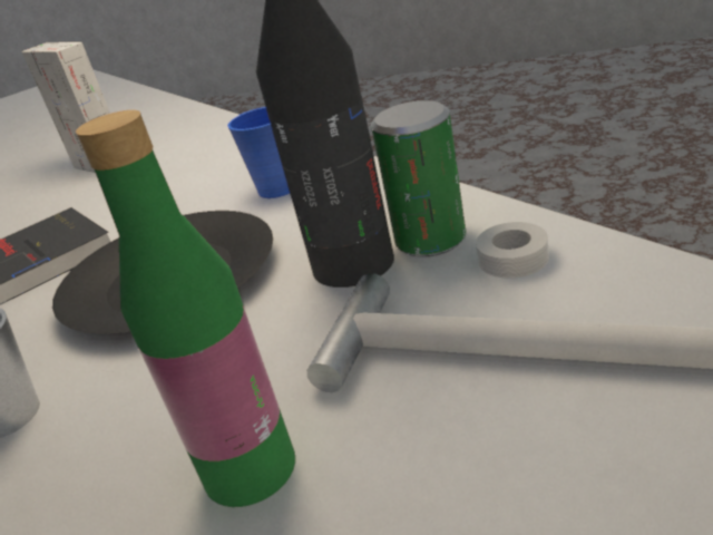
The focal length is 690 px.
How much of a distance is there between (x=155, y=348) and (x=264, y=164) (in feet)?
1.427

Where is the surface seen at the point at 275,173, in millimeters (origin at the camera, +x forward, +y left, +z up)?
(763, 90, 105)

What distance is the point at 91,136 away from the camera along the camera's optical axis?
0.996 feet

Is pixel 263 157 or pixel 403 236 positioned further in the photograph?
pixel 263 157

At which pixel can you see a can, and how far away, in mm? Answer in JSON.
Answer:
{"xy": [420, 177], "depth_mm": 560}

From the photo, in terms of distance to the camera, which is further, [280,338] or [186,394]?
[280,338]

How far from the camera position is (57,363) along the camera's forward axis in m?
0.581

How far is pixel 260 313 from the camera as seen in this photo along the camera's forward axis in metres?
0.582

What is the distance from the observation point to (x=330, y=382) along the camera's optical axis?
472mm

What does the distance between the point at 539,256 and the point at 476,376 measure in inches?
5.30

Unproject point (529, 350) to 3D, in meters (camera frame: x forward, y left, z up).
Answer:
(0.453, -0.114, -0.055)

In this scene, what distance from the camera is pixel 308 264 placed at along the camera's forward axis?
2.089 ft

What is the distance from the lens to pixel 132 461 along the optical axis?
0.459 m

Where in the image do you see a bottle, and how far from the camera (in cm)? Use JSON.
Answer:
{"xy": [188, 322], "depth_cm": 34.0}

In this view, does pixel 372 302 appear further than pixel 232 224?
No

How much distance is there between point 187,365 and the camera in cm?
35.1

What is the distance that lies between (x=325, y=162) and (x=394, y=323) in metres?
0.138

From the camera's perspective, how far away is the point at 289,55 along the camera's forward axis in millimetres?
493

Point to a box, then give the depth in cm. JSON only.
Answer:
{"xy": [67, 91], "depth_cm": 91.4}

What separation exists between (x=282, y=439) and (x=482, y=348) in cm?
14.9
